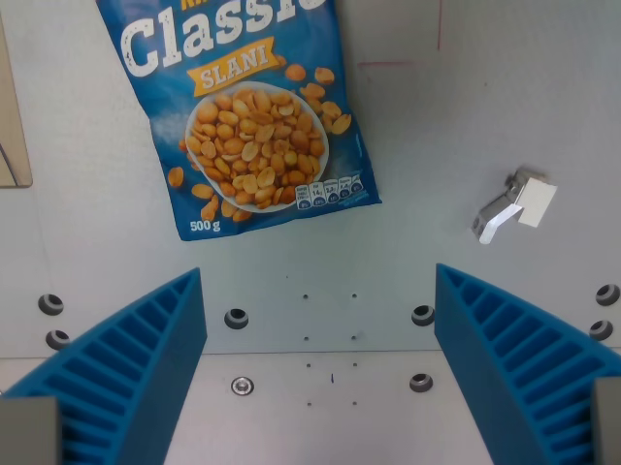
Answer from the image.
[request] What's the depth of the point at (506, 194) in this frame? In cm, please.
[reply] 40.8
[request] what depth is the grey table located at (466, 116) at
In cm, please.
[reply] 39.0
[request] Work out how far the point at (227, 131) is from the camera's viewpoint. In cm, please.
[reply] 36.4
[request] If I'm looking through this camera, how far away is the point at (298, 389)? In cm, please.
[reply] 47.9
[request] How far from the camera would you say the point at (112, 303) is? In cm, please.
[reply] 44.8
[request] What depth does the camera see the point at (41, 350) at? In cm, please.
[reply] 46.7
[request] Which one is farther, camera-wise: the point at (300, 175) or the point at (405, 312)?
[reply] point at (405, 312)
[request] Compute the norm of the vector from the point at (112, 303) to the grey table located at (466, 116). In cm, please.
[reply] 29.1
